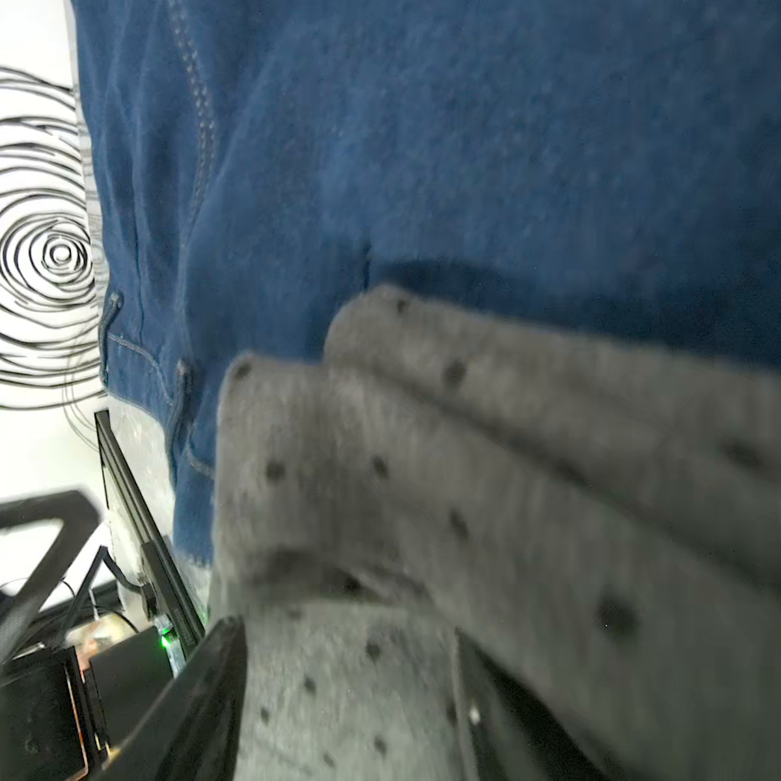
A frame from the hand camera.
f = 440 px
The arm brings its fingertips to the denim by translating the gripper 42 mm to the right, 86 mm up and 4 mm back.
